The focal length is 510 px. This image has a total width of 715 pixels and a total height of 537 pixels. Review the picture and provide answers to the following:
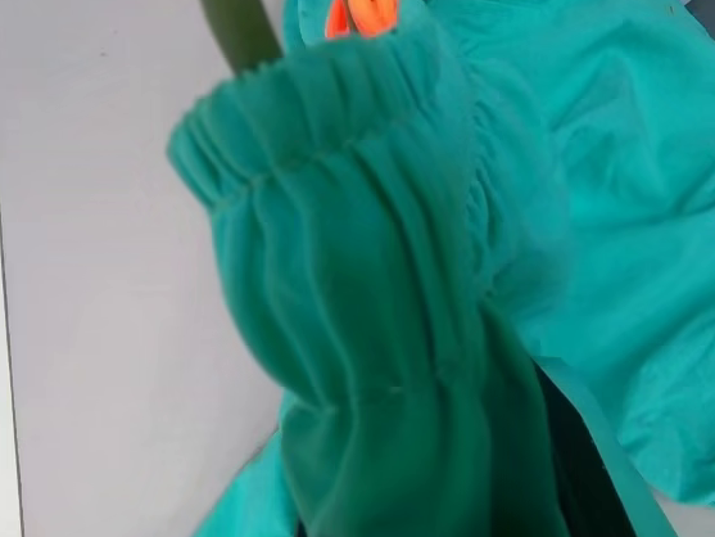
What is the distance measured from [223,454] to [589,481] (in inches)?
7.34

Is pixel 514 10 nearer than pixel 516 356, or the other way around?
pixel 516 356

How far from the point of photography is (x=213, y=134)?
2.94 inches

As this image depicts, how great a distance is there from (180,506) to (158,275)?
0.11 meters

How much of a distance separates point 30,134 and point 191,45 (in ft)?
0.34

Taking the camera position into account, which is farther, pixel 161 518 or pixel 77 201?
pixel 77 201

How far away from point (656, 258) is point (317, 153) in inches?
6.95

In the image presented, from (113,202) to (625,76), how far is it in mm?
246

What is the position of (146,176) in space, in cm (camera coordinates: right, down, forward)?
(-11.1, -4.8, 26.8)

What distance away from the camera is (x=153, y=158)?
0.887 feet

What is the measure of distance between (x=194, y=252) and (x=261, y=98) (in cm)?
18.9

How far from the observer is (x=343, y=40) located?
0.08 meters

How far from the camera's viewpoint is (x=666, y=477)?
0.579 feet

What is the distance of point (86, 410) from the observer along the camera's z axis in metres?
0.24

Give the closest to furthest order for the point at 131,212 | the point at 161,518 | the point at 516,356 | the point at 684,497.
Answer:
the point at 516,356 → the point at 684,497 → the point at 161,518 → the point at 131,212

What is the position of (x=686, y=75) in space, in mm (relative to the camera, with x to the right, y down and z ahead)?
(124, -73, 185)

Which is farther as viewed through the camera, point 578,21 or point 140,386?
point 140,386

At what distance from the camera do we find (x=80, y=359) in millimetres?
244

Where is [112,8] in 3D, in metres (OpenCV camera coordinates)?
(-0.146, -0.155, 0.306)

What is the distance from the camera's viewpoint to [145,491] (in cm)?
22.1

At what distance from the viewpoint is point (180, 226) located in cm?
25.6

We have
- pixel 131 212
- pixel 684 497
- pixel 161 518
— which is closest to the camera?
pixel 684 497

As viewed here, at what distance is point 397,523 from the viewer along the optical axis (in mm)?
67
